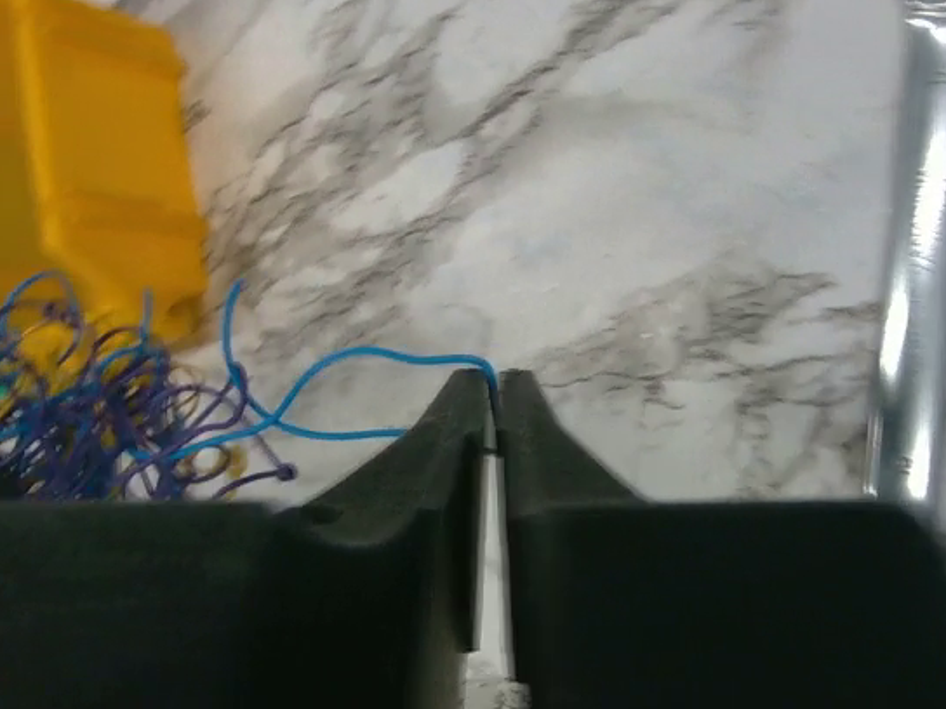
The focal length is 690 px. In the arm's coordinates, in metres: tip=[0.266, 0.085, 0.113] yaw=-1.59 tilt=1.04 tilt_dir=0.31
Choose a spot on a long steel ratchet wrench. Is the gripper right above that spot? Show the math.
Long steel ratchet wrench: at (922, 221)
Going straight down, the gripper lands at: (647, 371)
Error right in the picture ≈ 0.085 m
Error up in the picture ≈ 0.043 m
Picture right, in the arm's axes = (cos(yaw), sin(yaw)) = (cos(-1.59), sin(-1.59)) = (-0.019, -1.000)
Picture up, in the arm's axes = (-sin(yaw), cos(yaw)) = (1.000, -0.019)
Move = error right × picture right + error up × picture up = 0.085 × (-0.019, -1.000) + 0.043 × (1.000, -0.019) = (0.041, -0.086) m
Goal = tip + move = (0.266, 0.085) + (0.041, -0.086) = (0.307, -0.001) m
Distance to move = √(0.041² + (-0.086)²) = 0.095 m
Lined up (within 0.02 m)? 0.095 ≥ 0.02, so no
